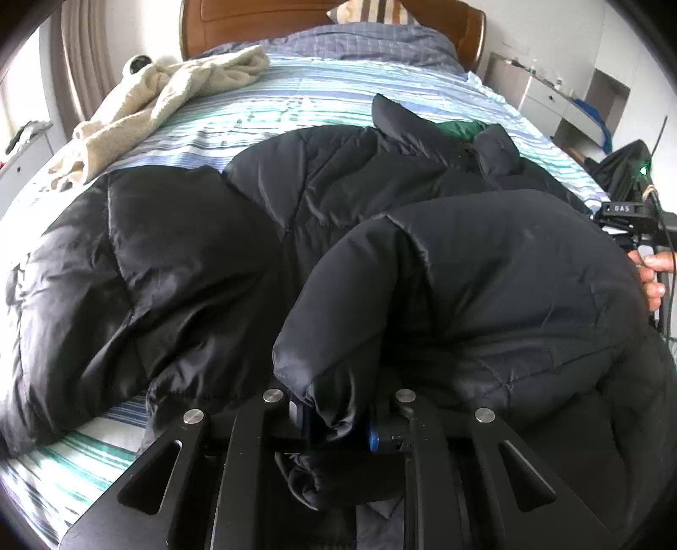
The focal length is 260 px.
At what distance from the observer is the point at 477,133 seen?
262 millimetres

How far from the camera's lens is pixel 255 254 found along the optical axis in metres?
0.128

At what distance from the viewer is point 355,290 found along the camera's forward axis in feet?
0.285

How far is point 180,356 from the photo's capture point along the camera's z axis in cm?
9.6

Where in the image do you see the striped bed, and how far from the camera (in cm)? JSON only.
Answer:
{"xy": [295, 101], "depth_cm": 35.7}

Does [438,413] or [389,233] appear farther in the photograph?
[389,233]

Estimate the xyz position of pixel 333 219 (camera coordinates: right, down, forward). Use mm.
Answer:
(-2, -36, 151)

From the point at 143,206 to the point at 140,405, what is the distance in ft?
0.359

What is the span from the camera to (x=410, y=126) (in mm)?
231

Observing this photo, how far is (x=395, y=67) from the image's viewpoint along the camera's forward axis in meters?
0.729

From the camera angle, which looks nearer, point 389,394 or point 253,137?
point 389,394

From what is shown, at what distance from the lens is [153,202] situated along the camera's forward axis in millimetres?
119

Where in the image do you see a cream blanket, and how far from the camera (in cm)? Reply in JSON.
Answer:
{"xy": [169, 93], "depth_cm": 28.8}

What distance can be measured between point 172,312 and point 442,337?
0.125 metres

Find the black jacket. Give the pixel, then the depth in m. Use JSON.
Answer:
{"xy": [190, 262], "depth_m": 0.109}

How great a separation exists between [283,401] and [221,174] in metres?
0.174

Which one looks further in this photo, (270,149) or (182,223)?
(270,149)

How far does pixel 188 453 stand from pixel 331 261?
7.9cm

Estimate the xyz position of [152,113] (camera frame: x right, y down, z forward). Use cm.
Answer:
(-28.0, -25.4, 25.8)

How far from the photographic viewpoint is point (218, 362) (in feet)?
0.314
